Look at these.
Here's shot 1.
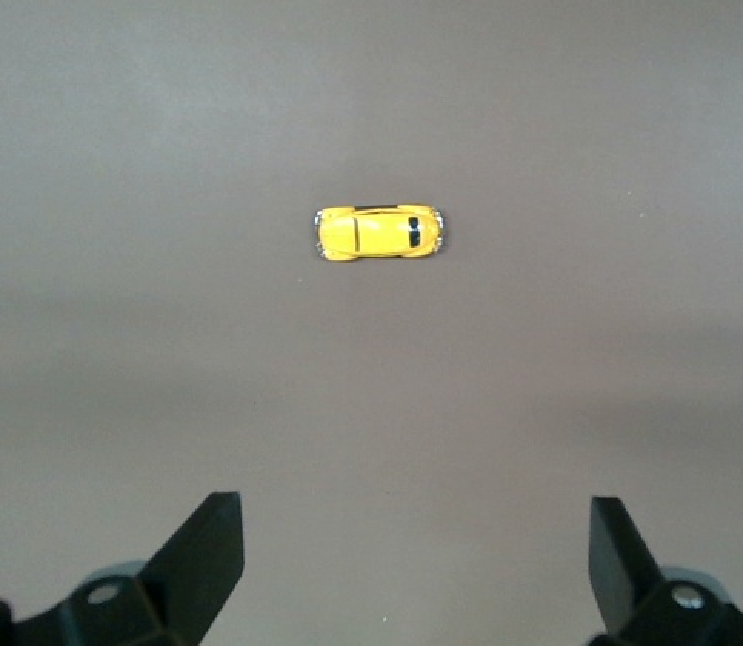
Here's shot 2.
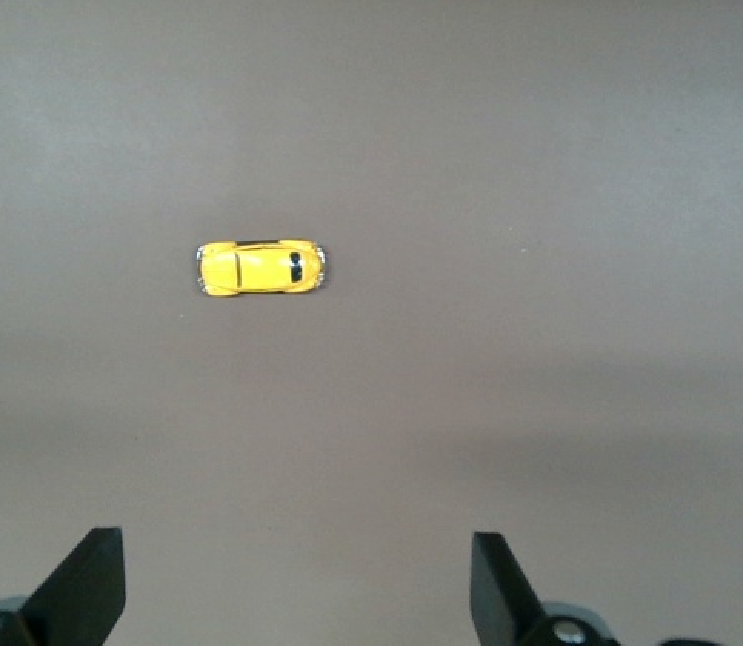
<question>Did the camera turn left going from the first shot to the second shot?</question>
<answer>no</answer>
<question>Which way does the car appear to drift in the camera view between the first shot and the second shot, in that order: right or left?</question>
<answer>left</answer>
